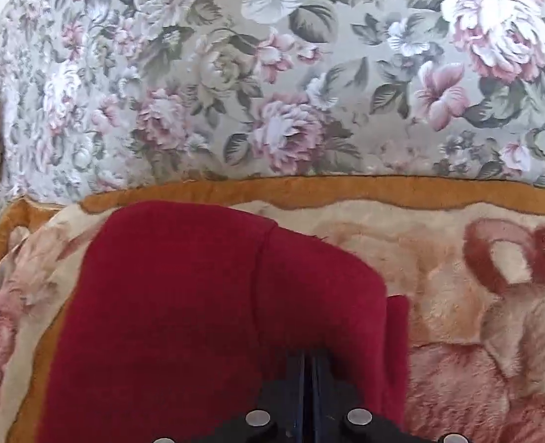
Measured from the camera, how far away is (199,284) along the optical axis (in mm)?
138

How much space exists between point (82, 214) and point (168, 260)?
1.102 feet

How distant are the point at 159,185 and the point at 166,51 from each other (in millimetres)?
176

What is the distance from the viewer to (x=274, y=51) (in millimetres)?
276

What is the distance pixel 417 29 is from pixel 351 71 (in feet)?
0.263

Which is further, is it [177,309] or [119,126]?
[119,126]

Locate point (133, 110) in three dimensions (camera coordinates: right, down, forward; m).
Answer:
(-0.181, -0.150, 0.350)

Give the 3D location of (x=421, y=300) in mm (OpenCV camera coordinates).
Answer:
(92, 46, 167)

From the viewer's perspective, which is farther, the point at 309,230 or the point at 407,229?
the point at 309,230

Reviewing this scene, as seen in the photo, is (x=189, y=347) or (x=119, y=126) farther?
(x=119, y=126)

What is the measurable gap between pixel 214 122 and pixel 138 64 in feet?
0.479

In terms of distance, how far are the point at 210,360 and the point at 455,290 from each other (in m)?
0.152

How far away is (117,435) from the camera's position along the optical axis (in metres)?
0.099

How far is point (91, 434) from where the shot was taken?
0.100 m

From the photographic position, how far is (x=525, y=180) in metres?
0.230

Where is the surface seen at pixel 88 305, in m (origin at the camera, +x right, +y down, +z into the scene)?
(-0.106, 0.042, 0.145)

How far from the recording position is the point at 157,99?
0.332 meters

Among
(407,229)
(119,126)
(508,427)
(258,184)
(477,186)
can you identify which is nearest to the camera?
(508,427)

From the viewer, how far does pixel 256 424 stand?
6.5 cm

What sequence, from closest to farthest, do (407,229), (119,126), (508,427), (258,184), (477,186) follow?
(508,427)
(407,229)
(477,186)
(258,184)
(119,126)

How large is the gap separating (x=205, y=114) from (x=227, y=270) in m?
0.238

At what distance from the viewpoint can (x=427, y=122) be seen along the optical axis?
251mm

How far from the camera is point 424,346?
5.65 inches
